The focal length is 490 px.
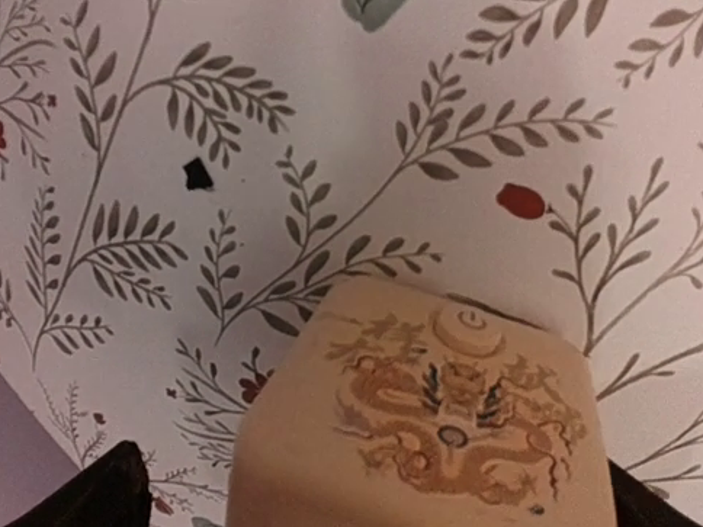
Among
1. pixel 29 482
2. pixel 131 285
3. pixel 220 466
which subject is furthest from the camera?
pixel 29 482

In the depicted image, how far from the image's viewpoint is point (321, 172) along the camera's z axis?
10.1cm

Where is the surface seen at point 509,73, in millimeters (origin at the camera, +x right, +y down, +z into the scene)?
(29, -34, 83)

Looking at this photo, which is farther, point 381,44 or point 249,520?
point 381,44

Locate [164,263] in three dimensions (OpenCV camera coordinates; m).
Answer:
(-0.049, 0.000, 0.123)

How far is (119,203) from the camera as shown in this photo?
0.393ft

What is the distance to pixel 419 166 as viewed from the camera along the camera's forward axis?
0.095 metres

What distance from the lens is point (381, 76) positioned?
0.293 ft

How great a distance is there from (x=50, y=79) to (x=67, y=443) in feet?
0.512

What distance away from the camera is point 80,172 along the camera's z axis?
120 mm

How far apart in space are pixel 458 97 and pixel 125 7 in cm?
7.9

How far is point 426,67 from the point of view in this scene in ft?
0.283

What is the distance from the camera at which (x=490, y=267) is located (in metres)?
0.100

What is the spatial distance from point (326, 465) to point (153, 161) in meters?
0.084

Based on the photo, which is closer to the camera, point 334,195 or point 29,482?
point 334,195

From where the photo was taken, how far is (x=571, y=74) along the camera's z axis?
7.9cm

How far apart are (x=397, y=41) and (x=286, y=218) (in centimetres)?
4.5

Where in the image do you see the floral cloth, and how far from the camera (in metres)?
(327,55), 0.090 metres
